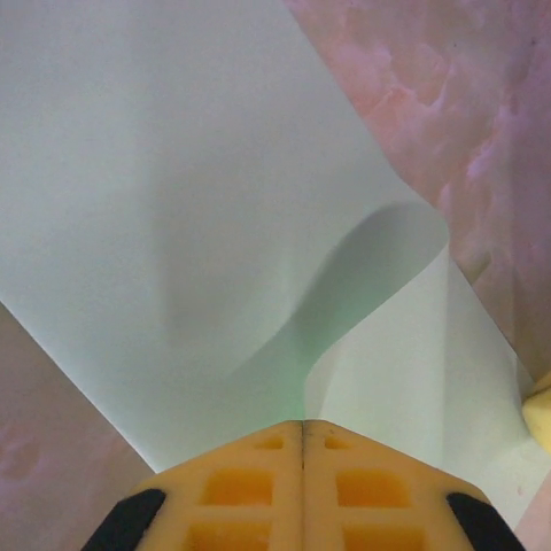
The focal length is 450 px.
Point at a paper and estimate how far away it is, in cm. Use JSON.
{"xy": [162, 183], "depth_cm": 10.3}
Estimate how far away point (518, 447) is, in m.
0.142
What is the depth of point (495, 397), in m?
0.139
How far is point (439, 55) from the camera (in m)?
0.145
